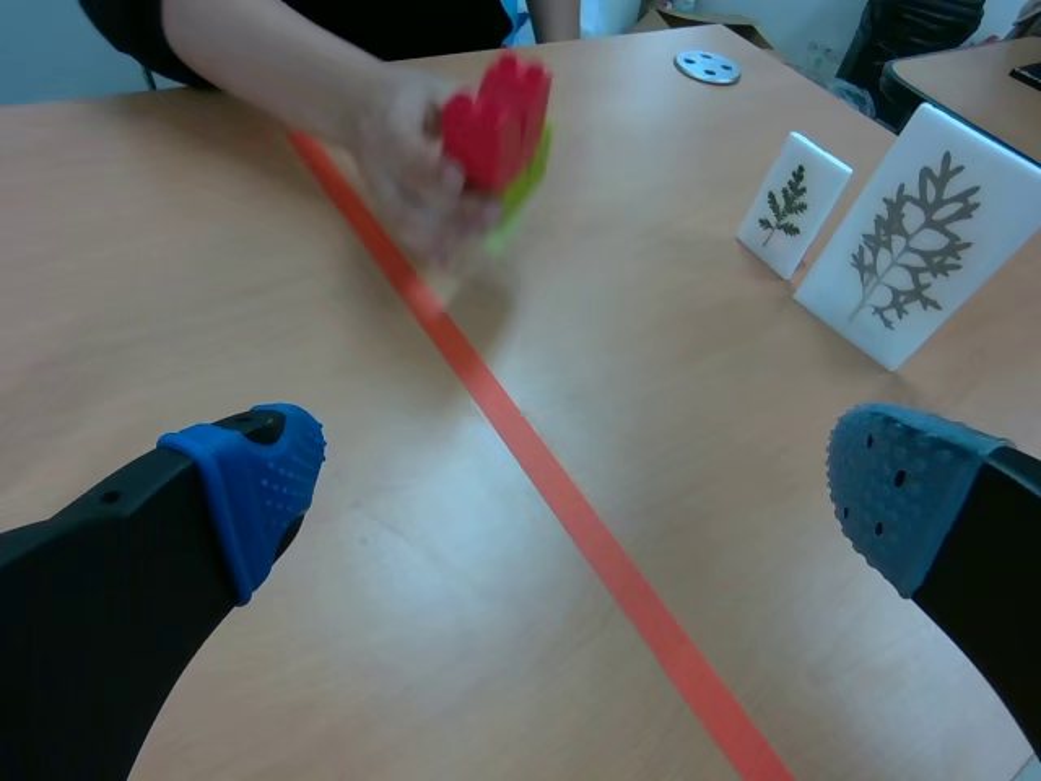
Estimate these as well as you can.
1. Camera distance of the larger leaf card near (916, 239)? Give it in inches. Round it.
The z-distance from the camera to the larger leaf card near (916, 239) is 16in.
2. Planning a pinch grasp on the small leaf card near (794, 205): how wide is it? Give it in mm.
The physical width of the small leaf card near (794, 205) comes out to 54mm.
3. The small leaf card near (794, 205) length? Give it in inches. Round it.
The estimated length of the small leaf card near (794, 205) is 4in.
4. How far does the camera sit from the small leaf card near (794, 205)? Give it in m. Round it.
The depth of the small leaf card near (794, 205) is 0.46m.
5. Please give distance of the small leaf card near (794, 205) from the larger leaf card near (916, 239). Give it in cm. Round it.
The Euclidean distance from the small leaf card near (794, 205) to the larger leaf card near (916, 239) measures 9cm.
